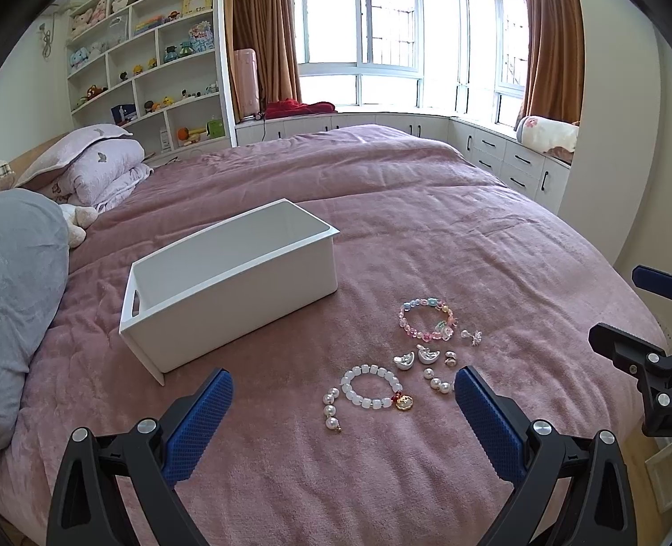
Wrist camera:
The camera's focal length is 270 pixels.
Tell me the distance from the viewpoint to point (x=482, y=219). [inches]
21.5 in

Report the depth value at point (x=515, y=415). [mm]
64 mm

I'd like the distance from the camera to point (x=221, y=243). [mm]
426 mm

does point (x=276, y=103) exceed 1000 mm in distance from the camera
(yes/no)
yes

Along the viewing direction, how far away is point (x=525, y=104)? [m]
1.517 m

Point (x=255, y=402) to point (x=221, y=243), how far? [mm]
271 mm

